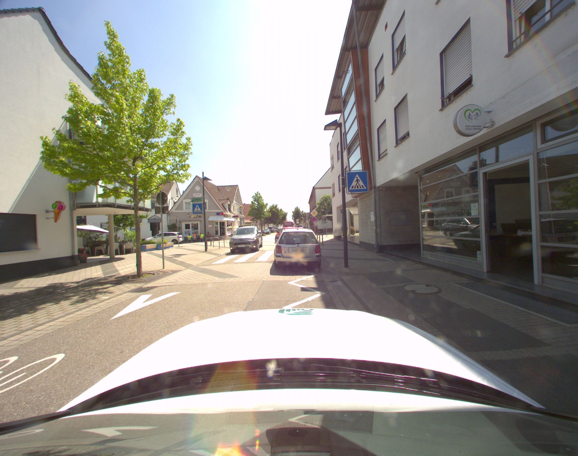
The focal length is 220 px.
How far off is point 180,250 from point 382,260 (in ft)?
48.7

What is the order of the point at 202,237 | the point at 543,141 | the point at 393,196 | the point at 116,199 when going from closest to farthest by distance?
the point at 543,141
the point at 116,199
the point at 393,196
the point at 202,237

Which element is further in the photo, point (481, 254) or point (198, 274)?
point (198, 274)

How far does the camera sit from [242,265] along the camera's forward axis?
28.9 feet

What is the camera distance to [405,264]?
7.40 metres

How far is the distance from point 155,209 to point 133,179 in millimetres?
1770

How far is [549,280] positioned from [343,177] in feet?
18.2

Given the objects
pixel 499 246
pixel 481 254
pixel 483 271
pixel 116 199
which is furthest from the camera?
pixel 116 199

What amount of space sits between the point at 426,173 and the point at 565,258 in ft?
15.6

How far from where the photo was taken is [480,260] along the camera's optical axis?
523cm

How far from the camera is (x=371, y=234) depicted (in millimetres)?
11475

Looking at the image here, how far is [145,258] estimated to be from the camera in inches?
492

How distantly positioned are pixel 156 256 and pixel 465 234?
15450mm

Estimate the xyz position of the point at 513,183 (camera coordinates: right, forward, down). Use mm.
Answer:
(29081, 28528, -5633)

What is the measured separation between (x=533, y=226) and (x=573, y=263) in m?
0.79

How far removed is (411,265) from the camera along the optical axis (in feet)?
23.4

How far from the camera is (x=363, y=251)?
11.5m

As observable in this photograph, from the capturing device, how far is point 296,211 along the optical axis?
1790 inches

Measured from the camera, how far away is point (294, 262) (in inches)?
281

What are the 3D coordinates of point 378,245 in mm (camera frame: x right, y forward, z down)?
(4148, 10516, 926)

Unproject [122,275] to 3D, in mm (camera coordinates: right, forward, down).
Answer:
(-6283, 7968, 1796)

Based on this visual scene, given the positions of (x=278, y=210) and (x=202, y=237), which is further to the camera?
(x=278, y=210)

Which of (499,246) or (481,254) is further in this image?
(499,246)
